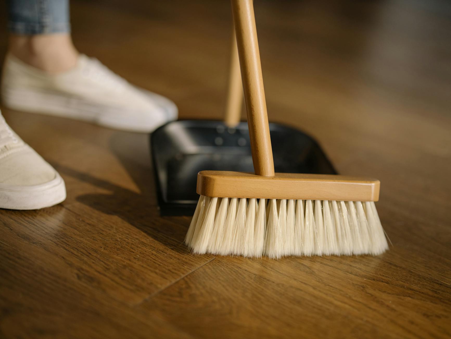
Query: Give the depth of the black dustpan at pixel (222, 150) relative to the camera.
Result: 1.25 m
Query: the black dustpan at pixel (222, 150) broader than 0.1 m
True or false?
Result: true
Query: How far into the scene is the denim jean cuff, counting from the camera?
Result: 1.25 m
